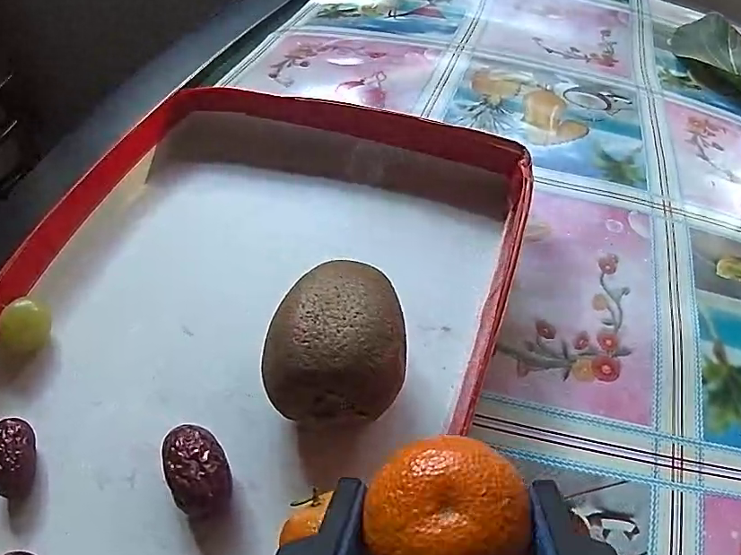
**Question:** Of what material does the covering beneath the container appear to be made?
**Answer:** It appears to be made of printed plastic or vinyl.

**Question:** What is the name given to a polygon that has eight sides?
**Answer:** An octagon

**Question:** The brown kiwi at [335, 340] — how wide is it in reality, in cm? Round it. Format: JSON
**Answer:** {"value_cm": 4}

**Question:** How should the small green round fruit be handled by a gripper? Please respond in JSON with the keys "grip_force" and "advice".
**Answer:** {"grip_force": "very light", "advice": "Close the jaws slowly and stop at first contact, as the fruit may be easily crushed."}

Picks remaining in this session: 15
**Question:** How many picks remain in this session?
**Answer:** There are 15 picks remaining in this session.

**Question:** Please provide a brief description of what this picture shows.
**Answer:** The picture shows a gripper at an orange citrus fruit above a shallow red-rimmed tray holding several other fruits, placed on a colourful patterned tablecloth.

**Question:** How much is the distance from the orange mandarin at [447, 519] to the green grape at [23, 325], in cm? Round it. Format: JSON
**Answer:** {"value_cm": 20}

